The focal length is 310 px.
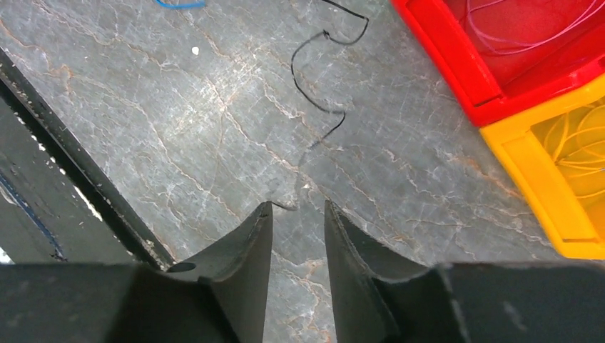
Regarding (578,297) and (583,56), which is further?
(583,56)

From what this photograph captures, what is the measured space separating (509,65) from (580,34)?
0.170ft

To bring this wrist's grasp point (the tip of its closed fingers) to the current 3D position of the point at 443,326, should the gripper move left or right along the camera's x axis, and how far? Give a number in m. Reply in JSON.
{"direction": "right", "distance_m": 0.016}

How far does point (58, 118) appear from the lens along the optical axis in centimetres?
30.5

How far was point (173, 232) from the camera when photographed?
0.303 m

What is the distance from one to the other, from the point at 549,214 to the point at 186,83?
1.032ft

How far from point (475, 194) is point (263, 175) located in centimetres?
18.6

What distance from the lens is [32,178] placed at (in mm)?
314

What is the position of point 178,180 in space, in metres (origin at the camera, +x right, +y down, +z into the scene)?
(-0.117, 0.008, 0.295)

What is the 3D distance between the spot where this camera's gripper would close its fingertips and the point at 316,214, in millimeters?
136

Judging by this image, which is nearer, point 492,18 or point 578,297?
point 578,297

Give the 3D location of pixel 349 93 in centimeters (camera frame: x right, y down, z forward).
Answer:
(4.2, -6.8, 26.6)

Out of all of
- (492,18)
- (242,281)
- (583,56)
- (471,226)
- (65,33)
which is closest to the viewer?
(242,281)

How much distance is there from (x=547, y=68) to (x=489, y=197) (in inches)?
4.19

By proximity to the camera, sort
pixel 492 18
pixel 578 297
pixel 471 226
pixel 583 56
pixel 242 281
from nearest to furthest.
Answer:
1. pixel 578 297
2. pixel 242 281
3. pixel 583 56
4. pixel 492 18
5. pixel 471 226

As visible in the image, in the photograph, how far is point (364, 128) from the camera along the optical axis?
26.8 centimetres

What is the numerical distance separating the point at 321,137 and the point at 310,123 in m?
0.015

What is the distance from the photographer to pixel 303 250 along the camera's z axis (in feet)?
0.947

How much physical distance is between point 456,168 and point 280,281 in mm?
191

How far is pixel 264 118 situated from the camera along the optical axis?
0.911ft

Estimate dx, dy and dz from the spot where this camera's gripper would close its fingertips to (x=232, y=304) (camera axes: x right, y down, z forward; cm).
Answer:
(-1.2, 0.8, -9.1)

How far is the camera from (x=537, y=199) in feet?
0.735

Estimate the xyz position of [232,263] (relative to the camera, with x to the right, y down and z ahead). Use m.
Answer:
(-0.017, 0.023, 0.078)

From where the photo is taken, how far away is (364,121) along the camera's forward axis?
0.267 m

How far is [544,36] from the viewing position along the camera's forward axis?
9.36 inches

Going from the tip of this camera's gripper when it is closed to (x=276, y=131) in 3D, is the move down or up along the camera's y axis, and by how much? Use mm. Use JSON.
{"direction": "up", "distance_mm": 53}

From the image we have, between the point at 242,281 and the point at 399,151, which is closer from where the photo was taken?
the point at 242,281
